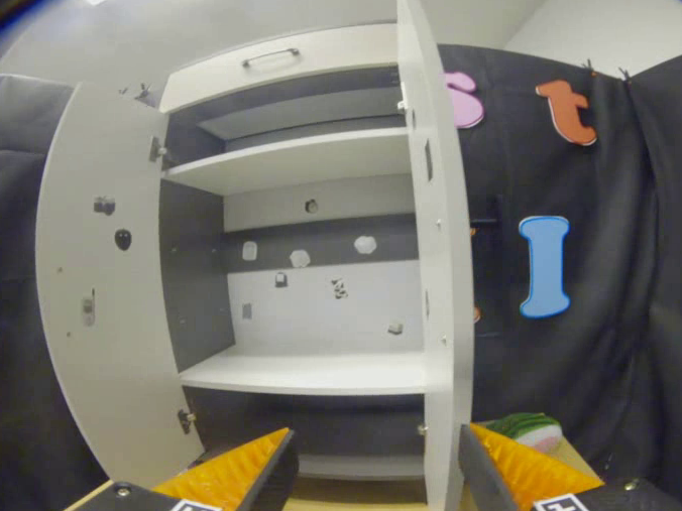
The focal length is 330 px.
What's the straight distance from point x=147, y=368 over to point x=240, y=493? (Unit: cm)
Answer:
51.9 cm.
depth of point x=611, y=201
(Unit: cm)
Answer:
74.6 cm.
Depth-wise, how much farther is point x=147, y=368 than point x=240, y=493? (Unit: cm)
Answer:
39.4 cm.
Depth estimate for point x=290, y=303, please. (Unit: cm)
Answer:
79.4 cm.
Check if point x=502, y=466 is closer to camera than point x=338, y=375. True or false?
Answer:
True.
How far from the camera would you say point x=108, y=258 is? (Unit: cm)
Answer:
42.3 cm.
